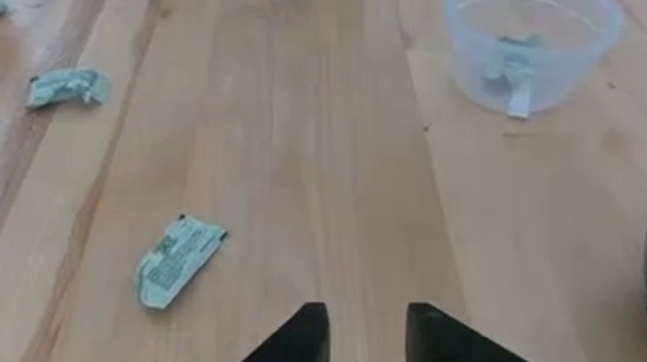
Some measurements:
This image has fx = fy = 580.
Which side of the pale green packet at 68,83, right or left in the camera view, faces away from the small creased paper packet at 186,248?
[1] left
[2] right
[1]
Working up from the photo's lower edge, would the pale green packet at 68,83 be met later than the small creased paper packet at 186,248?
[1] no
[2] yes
[2]
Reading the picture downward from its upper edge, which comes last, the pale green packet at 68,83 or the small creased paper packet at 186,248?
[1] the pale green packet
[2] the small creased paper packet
[2]
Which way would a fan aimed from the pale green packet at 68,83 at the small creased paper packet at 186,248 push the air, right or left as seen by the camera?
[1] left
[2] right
[2]
